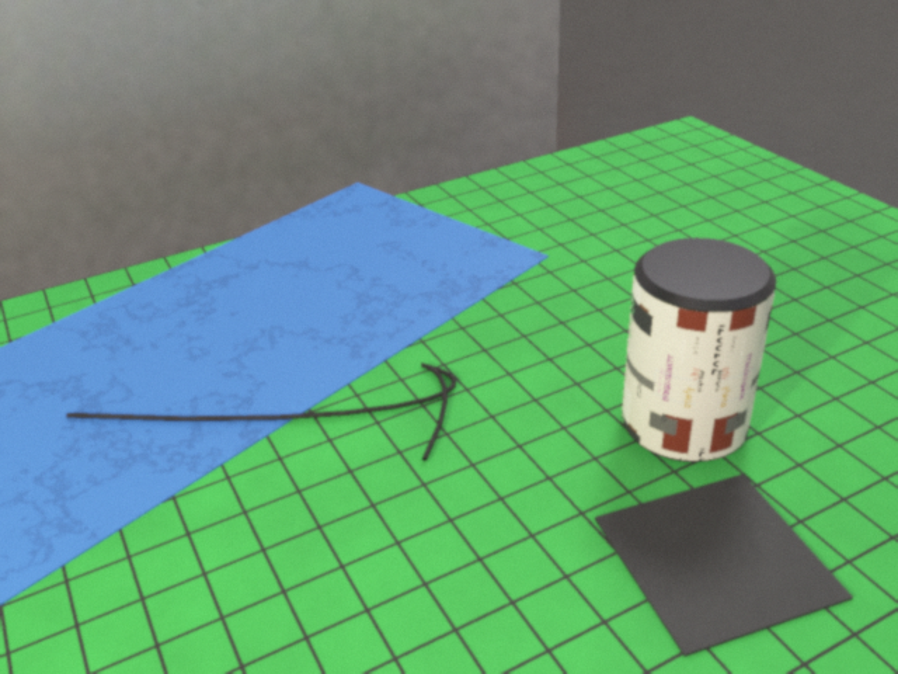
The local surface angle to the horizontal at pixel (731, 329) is 90°.
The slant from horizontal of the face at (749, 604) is 0°.
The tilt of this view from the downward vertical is 55°.
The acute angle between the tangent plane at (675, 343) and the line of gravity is 0°.
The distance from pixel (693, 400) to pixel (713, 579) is 95 mm.
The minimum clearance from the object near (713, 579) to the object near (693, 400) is 14 mm.
